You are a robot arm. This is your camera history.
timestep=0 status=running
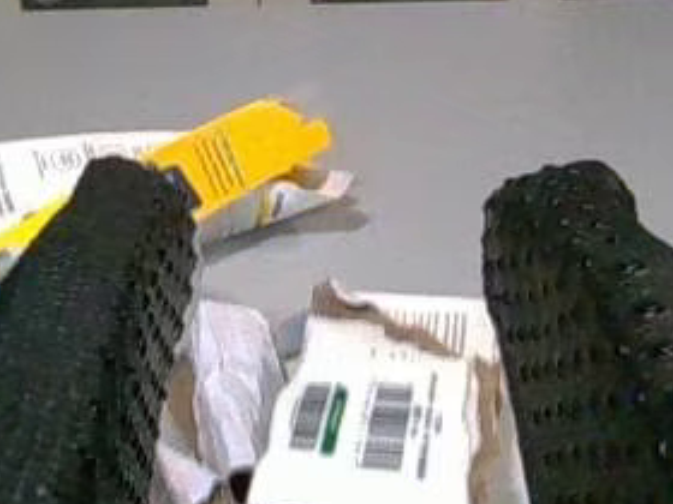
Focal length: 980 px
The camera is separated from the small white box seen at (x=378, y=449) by 26 cm.
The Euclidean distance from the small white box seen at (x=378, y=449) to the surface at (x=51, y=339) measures 20 cm.
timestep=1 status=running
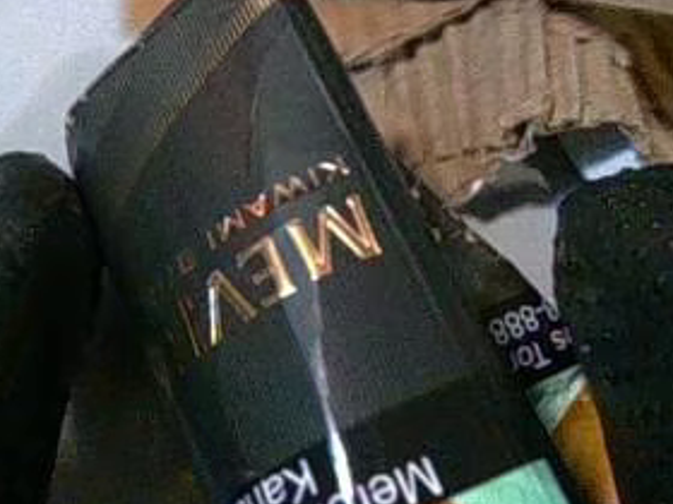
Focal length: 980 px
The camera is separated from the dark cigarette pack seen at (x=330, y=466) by 8 cm.
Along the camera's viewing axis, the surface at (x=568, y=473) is 8 cm out.
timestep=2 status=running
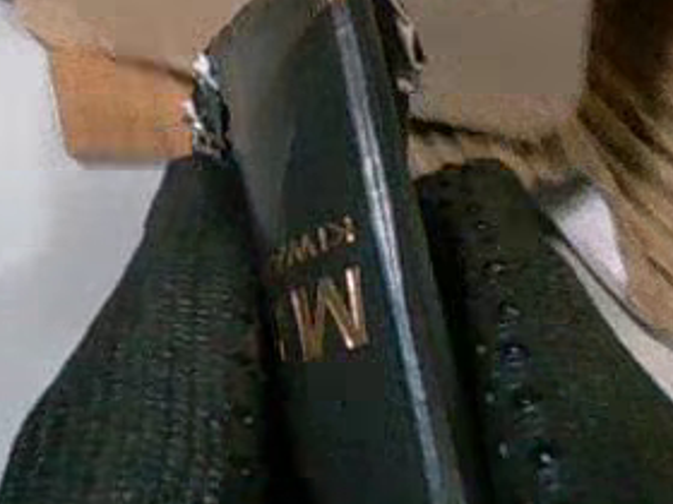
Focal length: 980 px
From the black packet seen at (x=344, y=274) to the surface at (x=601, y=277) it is 5 cm.
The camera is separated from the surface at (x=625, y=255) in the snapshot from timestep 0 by 8 cm.
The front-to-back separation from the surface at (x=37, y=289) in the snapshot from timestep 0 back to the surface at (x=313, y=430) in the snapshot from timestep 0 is 20 cm.
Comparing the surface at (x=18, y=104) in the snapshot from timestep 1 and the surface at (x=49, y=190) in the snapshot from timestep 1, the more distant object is the surface at (x=18, y=104) in the snapshot from timestep 1.
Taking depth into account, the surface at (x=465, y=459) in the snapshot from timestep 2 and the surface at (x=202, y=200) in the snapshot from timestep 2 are 3 cm apart.
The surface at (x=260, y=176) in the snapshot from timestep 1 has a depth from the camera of 8 cm.
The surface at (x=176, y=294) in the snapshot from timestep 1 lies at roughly 9 cm from the camera.
